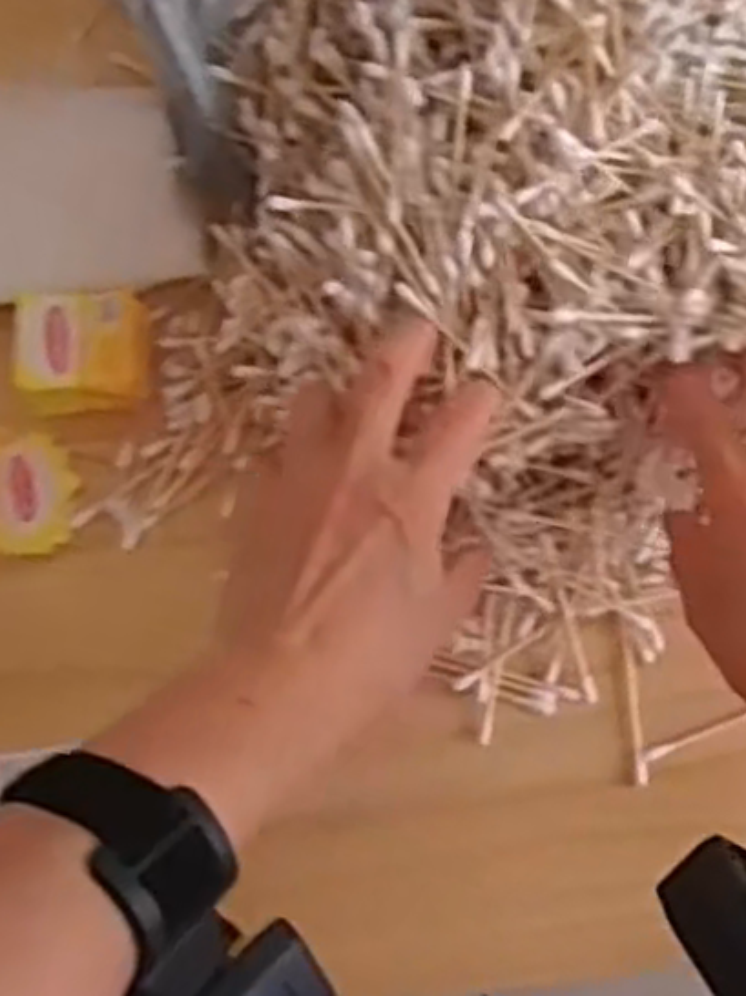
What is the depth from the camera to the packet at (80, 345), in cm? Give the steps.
Edges: (11, 352), (149, 352)
Actual size across the line of sight ≈ 5.6 cm
Apparent size = 149 - 11 = 138 px
Focal length ≈ 1330 px
Depth = focal length * actual size / apparent size = 1330 * 5.6 / 138 = 54.0 cm
